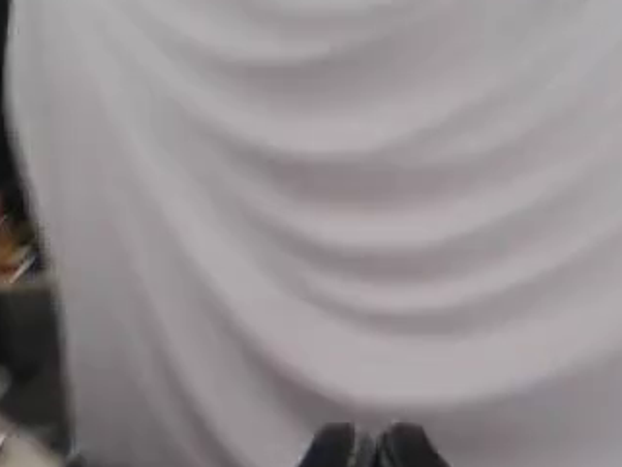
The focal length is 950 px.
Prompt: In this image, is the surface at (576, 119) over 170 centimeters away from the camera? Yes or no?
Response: No.

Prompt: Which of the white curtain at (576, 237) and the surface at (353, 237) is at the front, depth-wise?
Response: white curtain at (576, 237)

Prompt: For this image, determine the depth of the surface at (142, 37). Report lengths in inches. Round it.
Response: 74

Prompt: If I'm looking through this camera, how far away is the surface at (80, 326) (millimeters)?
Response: 2113

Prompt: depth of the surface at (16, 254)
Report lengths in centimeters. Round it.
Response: 339

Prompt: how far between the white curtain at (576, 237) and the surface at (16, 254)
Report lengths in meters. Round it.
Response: 2.53

